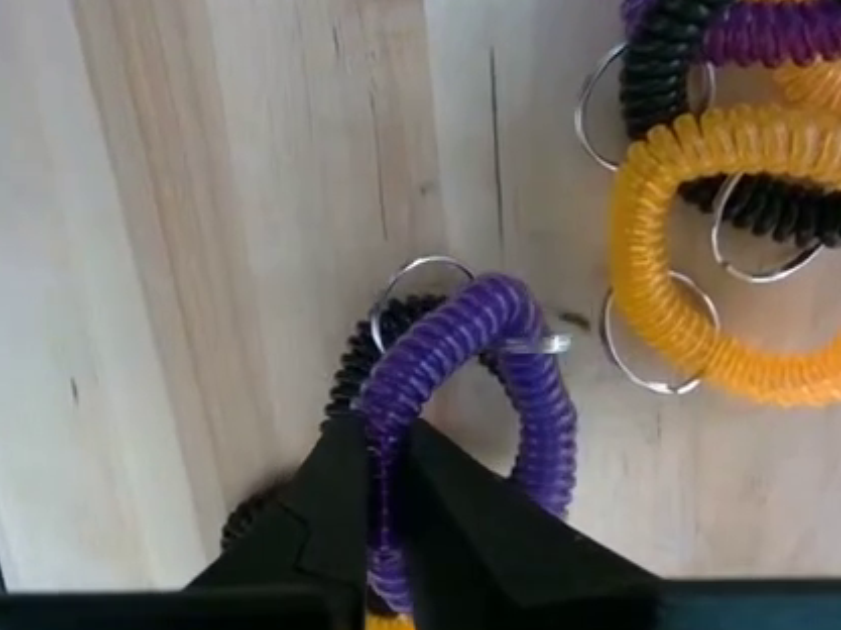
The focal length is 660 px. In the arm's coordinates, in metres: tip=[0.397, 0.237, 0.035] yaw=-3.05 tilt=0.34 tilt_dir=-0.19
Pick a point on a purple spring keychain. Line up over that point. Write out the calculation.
Purple spring keychain: at (487, 318)
Going straight down, the gripper lands at: (433, 386)
Error right in the picture ≈ 0.013 m
Error up in the picture ≈ 0.022 m
Picture right, in the arm's axes = (cos(yaw), sin(yaw)) = (cos(-3.05), sin(-3.05)) = (-0.996, -0.091)
Picture up, in the arm's axes = (-sin(yaw), cos(yaw)) = (0.091, -0.996)
Move = error right · picture right + error up · picture up = 0.013 · (-0.996, -0.091) + 0.022 · (0.091, -0.996) = (-0.011, -0.023) m
Goal = tip + move = (0.397, 0.237) + (-0.011, -0.023) = (0.386, 0.214) m
Length of the move = √((-0.011)² + (-0.023)²) = 0.025 m
Lined up already (within 0.02 m)? 0.025 ≥ 0.02, so no
